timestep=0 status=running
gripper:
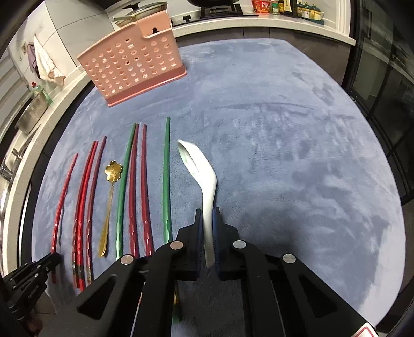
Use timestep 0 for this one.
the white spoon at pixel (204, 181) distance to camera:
14.4 centimetres
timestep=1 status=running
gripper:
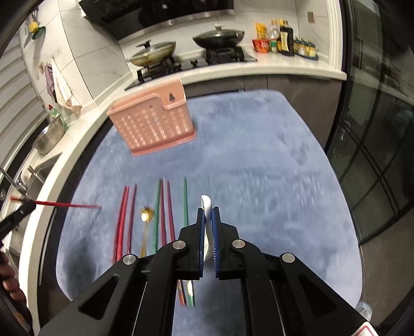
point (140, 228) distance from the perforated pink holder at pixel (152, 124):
23.2 centimetres
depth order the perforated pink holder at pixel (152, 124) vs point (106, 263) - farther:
the perforated pink holder at pixel (152, 124)
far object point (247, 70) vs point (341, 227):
point (247, 70)
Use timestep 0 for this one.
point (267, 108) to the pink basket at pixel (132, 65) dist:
24.5 centimetres
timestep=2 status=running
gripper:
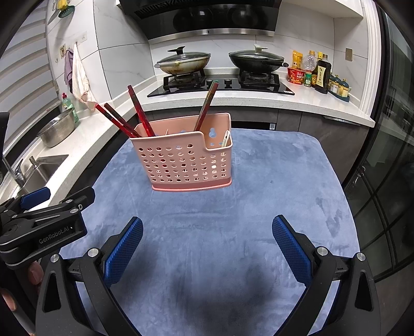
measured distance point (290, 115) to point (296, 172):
40.8 centimetres
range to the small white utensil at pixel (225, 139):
31.0 centimetres
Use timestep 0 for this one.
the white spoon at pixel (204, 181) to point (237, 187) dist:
3.1 centimetres
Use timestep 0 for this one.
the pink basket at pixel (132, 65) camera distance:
21.7 centimetres
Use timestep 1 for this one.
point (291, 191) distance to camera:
26.0 centimetres
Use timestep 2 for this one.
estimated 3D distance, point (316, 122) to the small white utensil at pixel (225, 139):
61.8 centimetres
